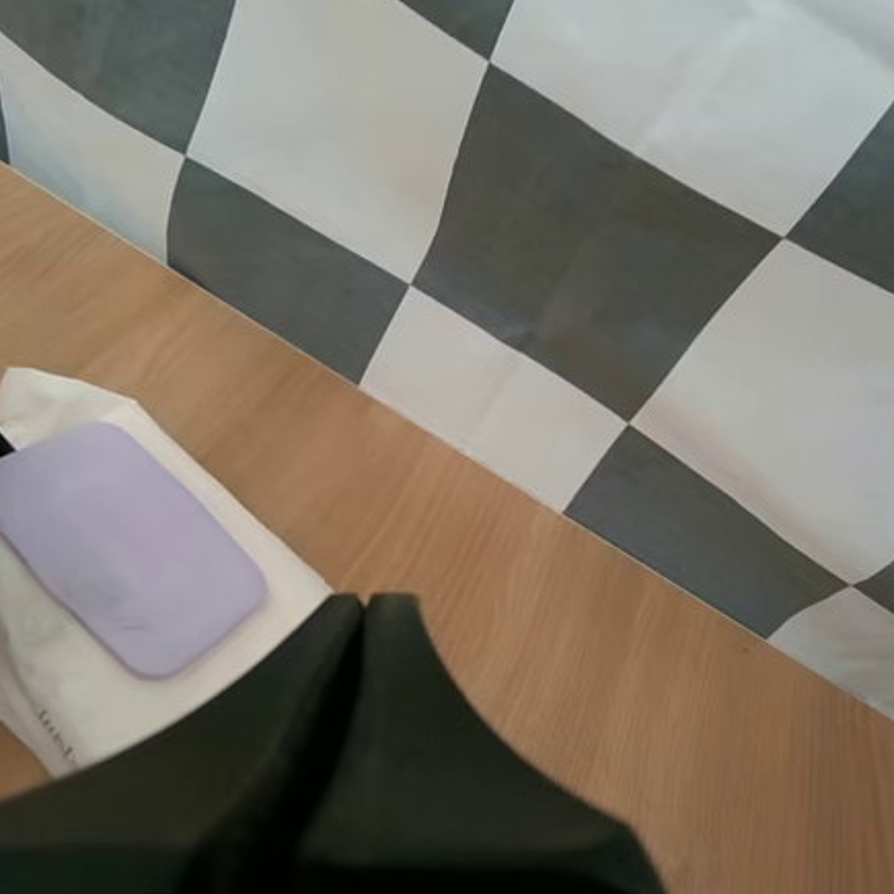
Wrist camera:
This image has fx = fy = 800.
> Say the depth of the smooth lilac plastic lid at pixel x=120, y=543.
It's 0.311 metres away.
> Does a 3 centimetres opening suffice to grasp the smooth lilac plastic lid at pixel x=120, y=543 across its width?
Nope.
